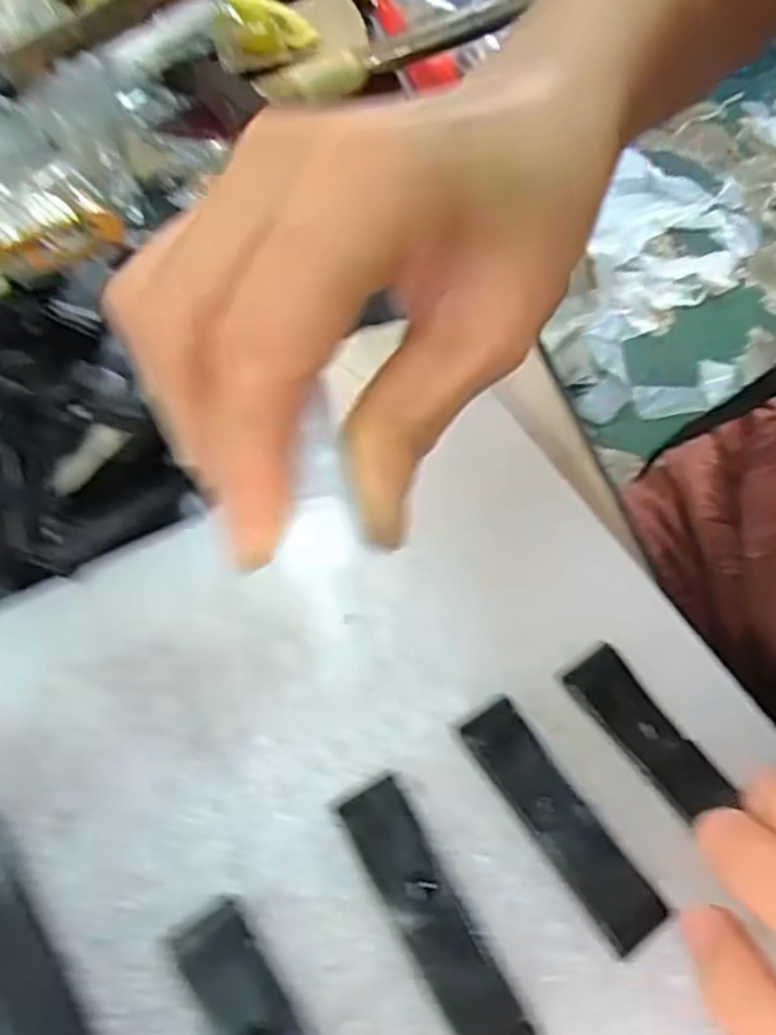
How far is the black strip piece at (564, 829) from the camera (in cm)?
18.8
